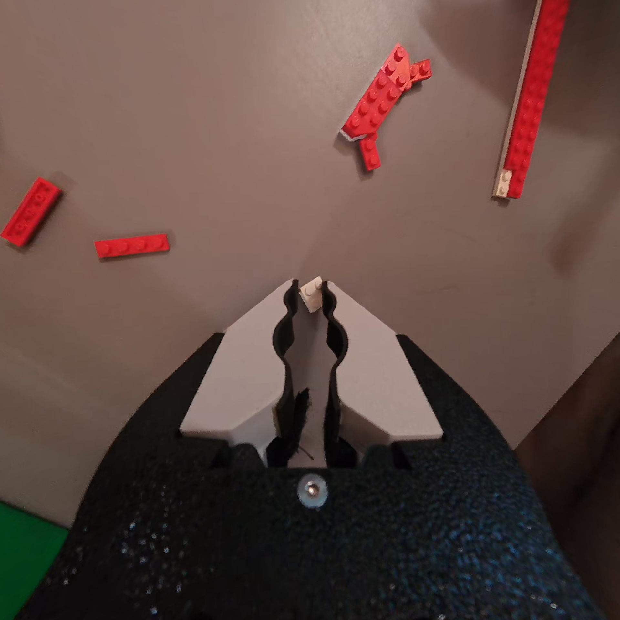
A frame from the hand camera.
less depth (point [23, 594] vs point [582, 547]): point [23, 594]
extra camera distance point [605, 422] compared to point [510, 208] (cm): 5
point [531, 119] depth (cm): 16
